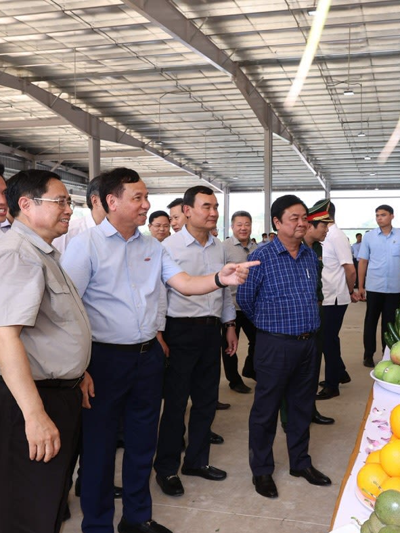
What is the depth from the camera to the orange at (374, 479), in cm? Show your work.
Opposite edges: (380, 464), (363, 493)
Physical size across the view ≈ 9.1 cm
Size in the image = √((380 − 363)² + (493 − 464)²) = 34 px
Focal length ≈ 580 px
Depth = focal length × physical size ÷ size in the image = 580 × 9.1 ÷ 34 = 155.2 cm
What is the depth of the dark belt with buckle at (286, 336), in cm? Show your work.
Opposite edges: (257, 331), (315, 335)
Physical size across the view ≈ 31.5 cm
Size in the image = √((315 − 257)² + (335 − 331)²) = 58 px
Depth = focal length × physical size ÷ size in the image = 580 × 31.5 ÷ 58 = 315.0 cm
